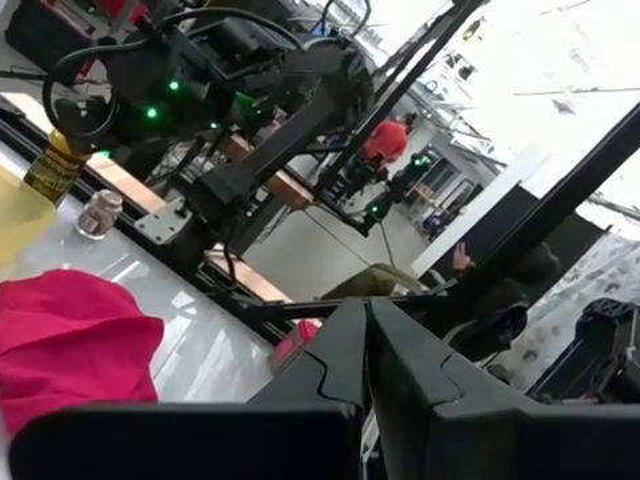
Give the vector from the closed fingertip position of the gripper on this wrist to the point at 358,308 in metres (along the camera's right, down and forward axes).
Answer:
(-0.004, -0.005, -0.012)

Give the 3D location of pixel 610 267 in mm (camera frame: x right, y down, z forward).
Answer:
(1719, 162, 2504)

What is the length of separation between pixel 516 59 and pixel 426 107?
0.895 metres

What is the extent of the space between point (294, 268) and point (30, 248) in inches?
102.98

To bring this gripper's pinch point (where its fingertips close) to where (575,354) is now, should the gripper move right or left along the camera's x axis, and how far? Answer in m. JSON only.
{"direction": "right", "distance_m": 0.401}

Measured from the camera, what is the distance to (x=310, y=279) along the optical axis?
123.17 inches

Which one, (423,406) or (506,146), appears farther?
(506,146)

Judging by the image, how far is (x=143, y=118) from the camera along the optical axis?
41.4 centimetres

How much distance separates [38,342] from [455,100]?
4418 millimetres

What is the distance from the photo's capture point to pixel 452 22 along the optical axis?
5.047 ft

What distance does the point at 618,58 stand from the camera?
10.873 feet

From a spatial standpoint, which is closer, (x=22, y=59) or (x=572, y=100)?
(x=22, y=59)

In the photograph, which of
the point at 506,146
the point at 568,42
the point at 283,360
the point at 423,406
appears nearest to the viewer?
the point at 423,406

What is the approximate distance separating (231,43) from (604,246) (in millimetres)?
3115

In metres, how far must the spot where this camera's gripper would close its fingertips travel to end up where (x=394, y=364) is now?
0.034

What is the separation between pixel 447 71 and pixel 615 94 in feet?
4.686

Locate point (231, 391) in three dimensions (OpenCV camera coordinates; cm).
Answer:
(-10.8, 18.5, 52.8)

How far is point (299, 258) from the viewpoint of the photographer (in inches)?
124.59

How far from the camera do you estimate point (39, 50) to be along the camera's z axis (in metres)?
2.836

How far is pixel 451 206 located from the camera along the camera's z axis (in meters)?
4.229

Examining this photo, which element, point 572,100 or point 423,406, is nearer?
point 423,406

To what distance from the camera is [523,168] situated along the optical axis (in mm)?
4095

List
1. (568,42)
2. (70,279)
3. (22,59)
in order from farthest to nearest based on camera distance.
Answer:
1. (568,42)
2. (22,59)
3. (70,279)

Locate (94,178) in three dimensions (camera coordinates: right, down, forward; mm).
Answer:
(-352, -97, 678)

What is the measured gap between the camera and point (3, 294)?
1.273ft

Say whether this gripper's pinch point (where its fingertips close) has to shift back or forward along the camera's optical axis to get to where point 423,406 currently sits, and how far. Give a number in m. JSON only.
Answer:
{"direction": "back", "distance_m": 0.048}

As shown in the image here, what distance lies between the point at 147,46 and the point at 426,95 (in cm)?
418.9
